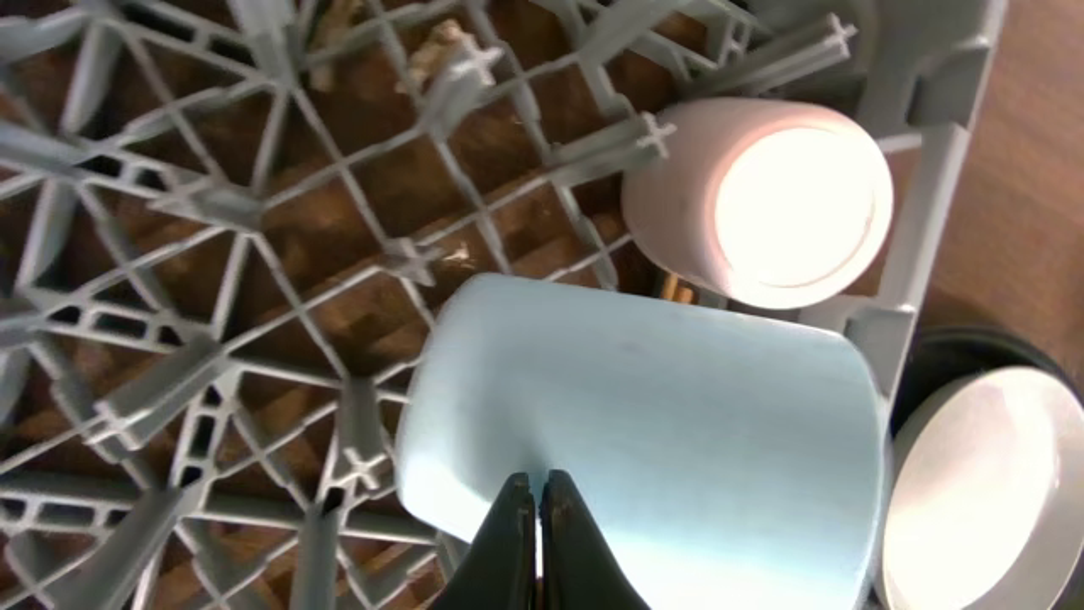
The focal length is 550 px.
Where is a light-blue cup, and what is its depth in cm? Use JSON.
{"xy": [698, 407], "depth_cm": 10.3}
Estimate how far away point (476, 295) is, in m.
0.124
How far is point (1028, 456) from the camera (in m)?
0.367
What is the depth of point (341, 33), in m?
0.202
